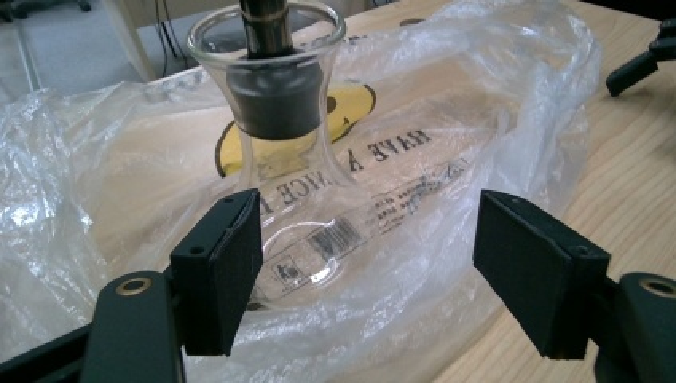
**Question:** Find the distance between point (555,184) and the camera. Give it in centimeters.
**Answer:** 22.4

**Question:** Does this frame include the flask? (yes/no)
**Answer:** yes

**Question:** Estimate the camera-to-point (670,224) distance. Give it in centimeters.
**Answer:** 23.5

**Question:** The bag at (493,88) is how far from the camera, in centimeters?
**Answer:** 29.7

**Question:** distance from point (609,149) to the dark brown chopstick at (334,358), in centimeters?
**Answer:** not in frame

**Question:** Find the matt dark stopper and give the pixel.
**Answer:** (275,99)

